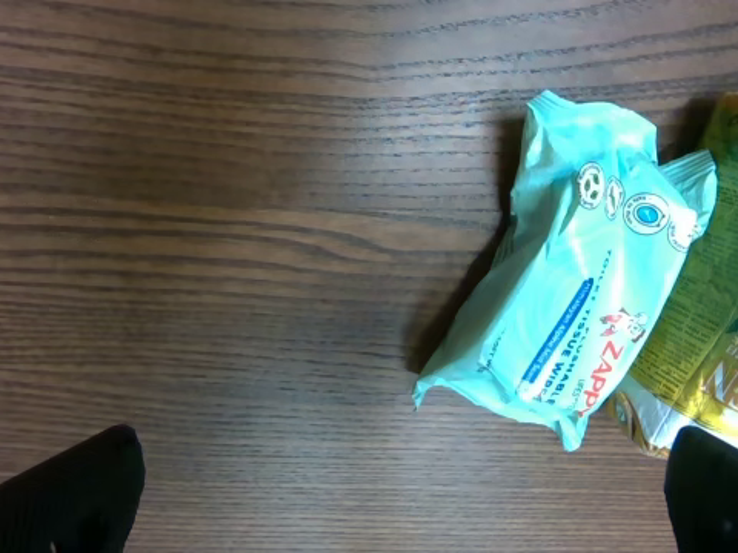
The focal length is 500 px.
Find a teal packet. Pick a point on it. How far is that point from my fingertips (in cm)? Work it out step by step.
Where the fingertips would meet: pixel (390, 454), depth ≈ 9.5 cm
Teal packet: pixel (611, 212), depth ≈ 15.9 cm
Ahead = object depth - fingertip depth = 15.9 - 9.5 = 6.4 cm
Right of the fingertips ≈ 7.0 cm
Down from the fingertips ≈ -5.5 cm
Straight-line distance = √(ahead² + right² + down²) = √(6.4² + 7.0² + (-5.5)²) = 11.0 cm
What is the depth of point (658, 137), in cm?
18.8
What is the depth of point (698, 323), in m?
0.178
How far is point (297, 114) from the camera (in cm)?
17.4
